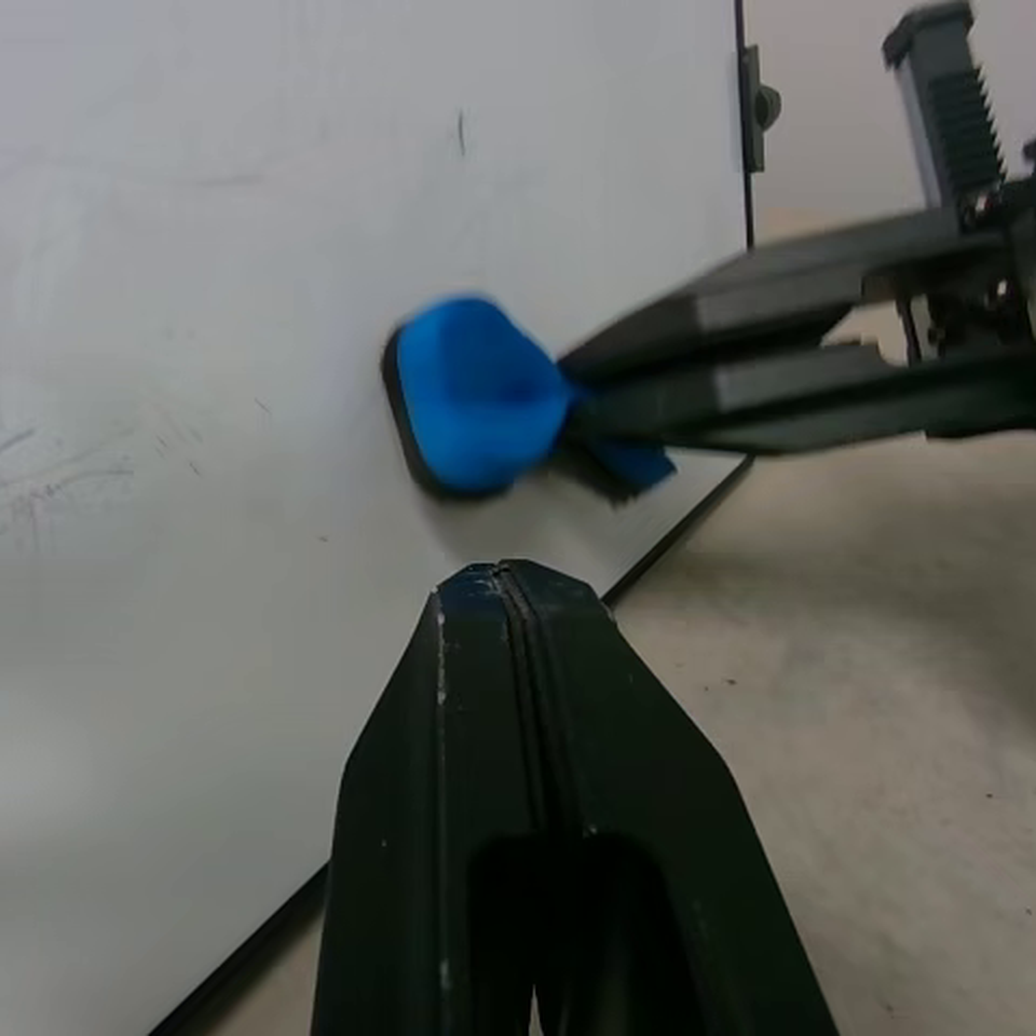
Q1. Edge to edge, how wide is the eraser?
A1. Approximately 29 millimetres

